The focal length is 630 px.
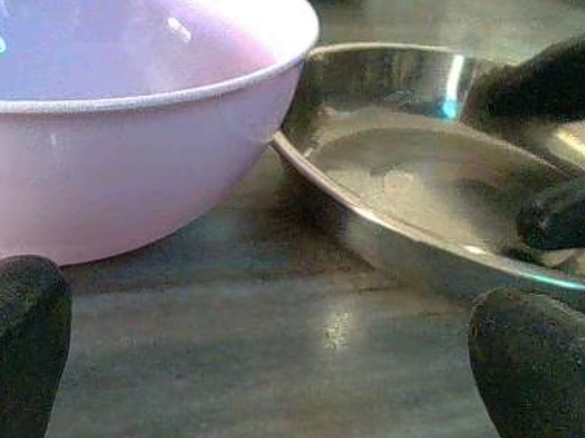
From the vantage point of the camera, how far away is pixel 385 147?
246 mm

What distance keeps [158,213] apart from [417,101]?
0.161 meters

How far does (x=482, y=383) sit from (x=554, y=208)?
0.347 ft

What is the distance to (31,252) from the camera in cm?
12.7

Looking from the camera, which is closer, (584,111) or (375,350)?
(375,350)

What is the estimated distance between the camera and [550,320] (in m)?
0.087

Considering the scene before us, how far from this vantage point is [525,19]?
459mm

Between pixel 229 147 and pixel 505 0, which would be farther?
pixel 505 0

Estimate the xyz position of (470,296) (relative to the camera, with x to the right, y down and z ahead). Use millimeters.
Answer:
(45, 20, 162)

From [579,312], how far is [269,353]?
0.075 meters

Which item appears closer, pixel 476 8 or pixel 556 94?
pixel 556 94

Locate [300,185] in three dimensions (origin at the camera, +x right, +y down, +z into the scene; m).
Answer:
(0.002, -0.009, 0.183)

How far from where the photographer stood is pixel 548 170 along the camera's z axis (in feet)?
0.830

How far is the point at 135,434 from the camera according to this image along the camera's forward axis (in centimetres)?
12.1

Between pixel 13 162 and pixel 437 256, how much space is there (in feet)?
0.331

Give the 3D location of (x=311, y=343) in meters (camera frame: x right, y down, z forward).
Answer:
(0.004, 0.031, 0.152)

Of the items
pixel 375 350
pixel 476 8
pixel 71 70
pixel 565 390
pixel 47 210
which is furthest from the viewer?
pixel 476 8

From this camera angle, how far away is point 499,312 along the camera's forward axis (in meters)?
0.097

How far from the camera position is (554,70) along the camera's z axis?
10.10 inches

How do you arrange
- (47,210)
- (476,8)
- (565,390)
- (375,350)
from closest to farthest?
(565,390) < (47,210) < (375,350) < (476,8)

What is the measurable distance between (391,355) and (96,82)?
0.137 m

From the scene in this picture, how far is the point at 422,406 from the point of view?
0.464 feet

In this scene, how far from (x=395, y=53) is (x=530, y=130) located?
0.064 m
